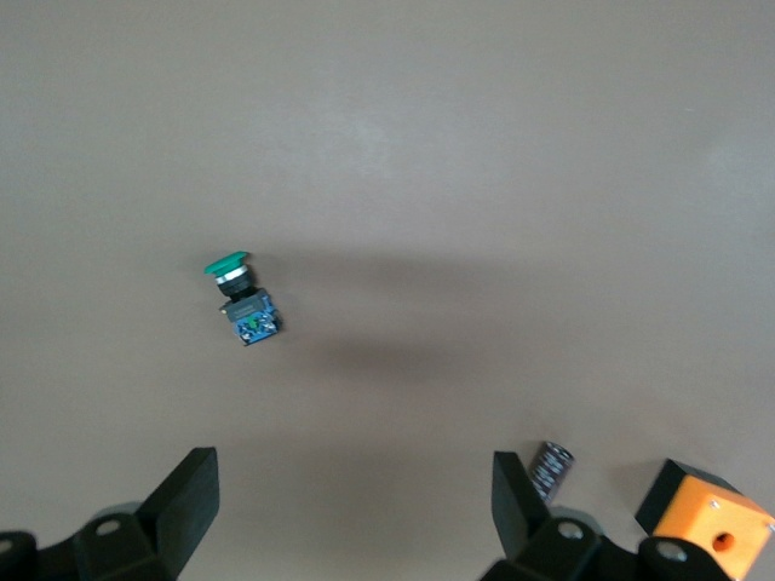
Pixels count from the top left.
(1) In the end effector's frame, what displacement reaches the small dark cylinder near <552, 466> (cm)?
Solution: 17 centimetres to the right; 14 centimetres down; 27 centimetres forward
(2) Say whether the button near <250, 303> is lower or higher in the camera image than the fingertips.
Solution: higher
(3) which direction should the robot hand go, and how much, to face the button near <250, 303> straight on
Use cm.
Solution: 11 centimetres to the left; 2 centimetres up
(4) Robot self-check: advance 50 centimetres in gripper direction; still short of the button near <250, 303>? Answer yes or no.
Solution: no
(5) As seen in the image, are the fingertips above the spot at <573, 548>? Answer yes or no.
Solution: yes
